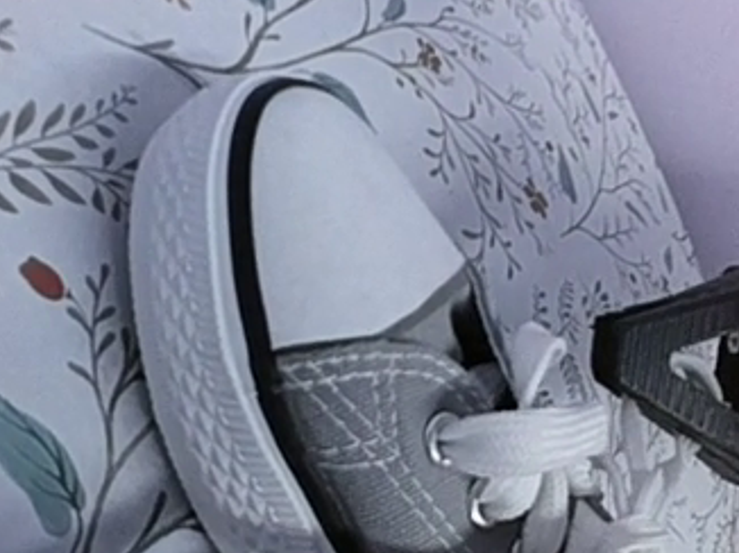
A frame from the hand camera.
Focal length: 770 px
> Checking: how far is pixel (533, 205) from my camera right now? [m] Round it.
0.31
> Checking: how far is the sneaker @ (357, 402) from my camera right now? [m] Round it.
0.12
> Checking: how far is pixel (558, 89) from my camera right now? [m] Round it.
0.40
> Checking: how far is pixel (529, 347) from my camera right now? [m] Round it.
0.15
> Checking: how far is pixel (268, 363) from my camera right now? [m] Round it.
0.12
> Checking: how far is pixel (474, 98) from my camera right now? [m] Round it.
0.30
